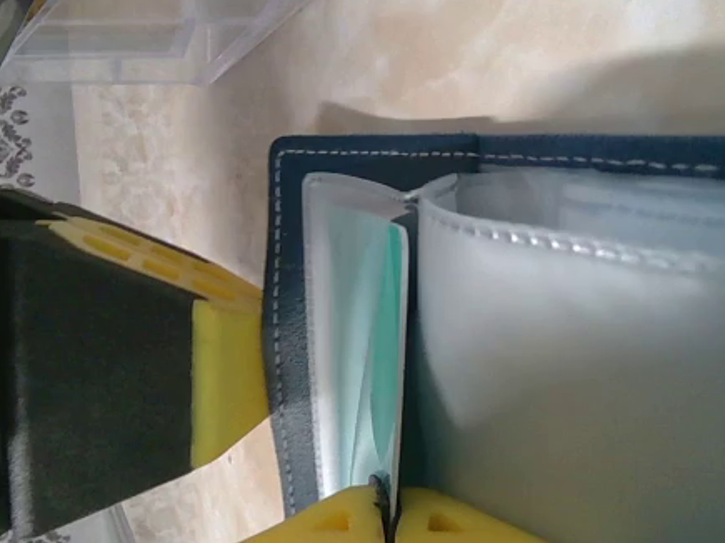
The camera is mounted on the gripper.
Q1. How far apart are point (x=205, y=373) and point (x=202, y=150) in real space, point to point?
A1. 120 mm

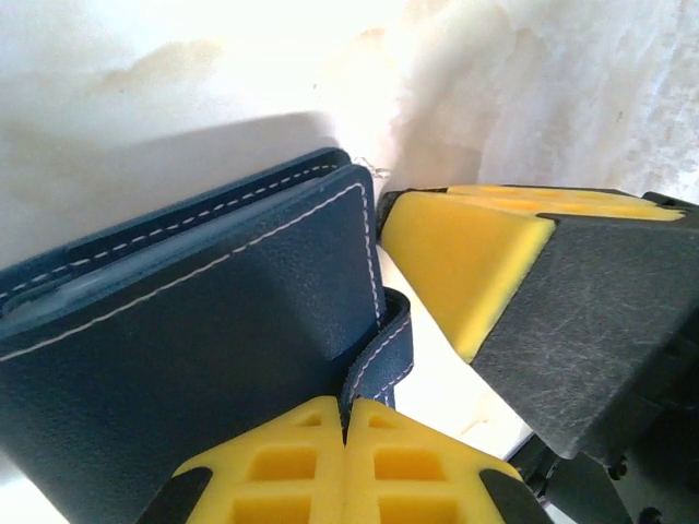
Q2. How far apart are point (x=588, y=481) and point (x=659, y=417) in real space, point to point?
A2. 240 mm

